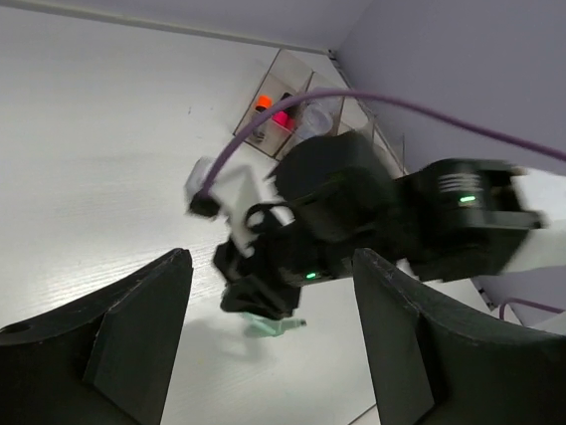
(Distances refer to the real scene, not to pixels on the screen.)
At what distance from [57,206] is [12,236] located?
0.182 ft

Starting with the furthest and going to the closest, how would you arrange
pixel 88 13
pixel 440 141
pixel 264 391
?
pixel 440 141 → pixel 88 13 → pixel 264 391

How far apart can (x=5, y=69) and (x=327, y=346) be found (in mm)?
554

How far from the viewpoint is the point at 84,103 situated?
530 mm

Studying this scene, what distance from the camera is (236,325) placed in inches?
18.73

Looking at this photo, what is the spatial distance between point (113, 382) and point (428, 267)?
232 mm

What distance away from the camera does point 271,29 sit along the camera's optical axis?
862mm

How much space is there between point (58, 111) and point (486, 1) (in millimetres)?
767

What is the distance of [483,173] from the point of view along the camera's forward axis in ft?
0.883

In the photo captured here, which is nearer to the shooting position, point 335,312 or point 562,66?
point 335,312

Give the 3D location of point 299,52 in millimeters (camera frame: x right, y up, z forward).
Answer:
(40, 372, 902)

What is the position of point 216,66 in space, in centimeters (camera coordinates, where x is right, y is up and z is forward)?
(-12.3, 27.0, 71.8)

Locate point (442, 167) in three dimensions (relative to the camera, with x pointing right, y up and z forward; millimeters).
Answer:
(113, 32, 275)

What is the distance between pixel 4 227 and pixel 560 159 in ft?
2.690

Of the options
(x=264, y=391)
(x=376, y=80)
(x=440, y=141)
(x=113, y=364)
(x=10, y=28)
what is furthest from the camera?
(x=376, y=80)

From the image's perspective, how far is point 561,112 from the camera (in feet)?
2.188

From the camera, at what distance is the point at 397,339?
0.298 feet

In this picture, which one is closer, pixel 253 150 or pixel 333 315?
pixel 333 315

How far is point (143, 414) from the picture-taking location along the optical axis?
0.101 m

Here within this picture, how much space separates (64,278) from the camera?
40.5cm

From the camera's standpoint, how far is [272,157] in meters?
0.662

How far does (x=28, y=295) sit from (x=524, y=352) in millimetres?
442
